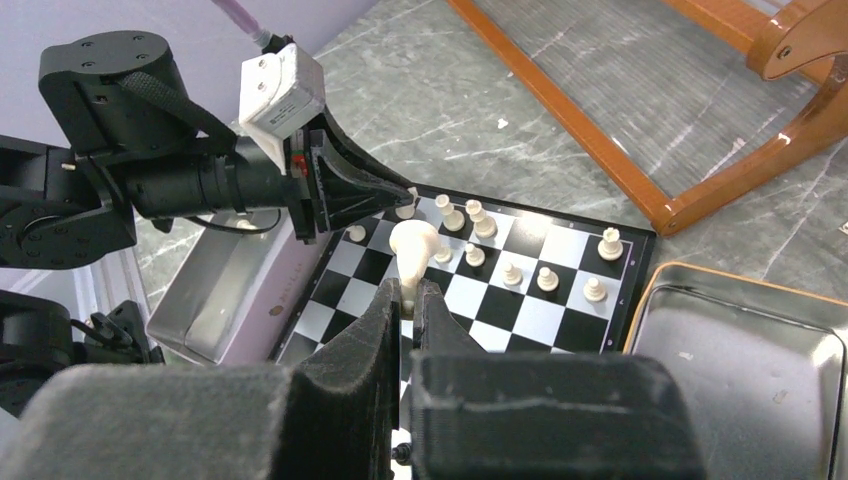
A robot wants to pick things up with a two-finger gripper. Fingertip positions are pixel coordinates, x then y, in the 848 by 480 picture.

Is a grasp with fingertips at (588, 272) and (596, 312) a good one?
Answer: Yes

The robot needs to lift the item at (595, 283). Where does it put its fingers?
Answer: [[590, 271], [597, 312]]

